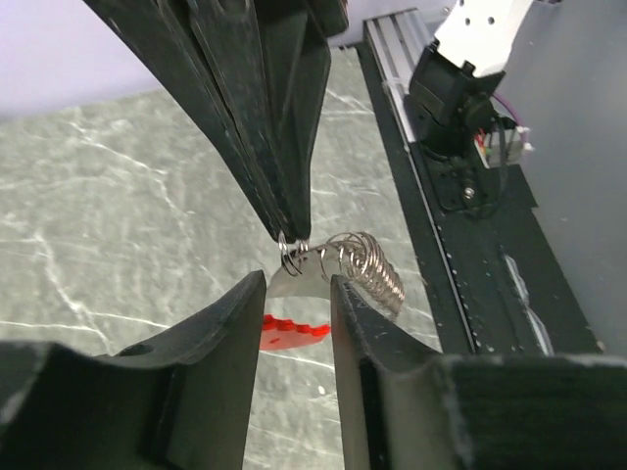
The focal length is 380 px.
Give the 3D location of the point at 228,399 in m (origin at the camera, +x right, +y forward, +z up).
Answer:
(-0.020, 0.093, -0.039)

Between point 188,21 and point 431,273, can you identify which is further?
point 431,273

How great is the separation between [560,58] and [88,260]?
73.5cm

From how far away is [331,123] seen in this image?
0.565m

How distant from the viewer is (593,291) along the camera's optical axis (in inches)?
16.19

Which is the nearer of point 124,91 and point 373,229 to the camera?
point 373,229

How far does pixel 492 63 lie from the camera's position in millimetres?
363

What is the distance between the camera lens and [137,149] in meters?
0.594

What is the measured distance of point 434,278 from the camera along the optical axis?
0.446 meters

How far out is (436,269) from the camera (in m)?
0.450

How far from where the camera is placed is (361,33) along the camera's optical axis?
66.6 cm

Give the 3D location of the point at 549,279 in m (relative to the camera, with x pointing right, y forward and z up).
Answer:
(0.263, 0.422, -0.047)

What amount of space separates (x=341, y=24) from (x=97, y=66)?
662 millimetres

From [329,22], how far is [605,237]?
0.446m

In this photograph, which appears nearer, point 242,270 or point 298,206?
point 298,206

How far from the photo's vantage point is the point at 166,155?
580 mm

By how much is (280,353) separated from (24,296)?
0.358 m

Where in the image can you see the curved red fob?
(292, 332)
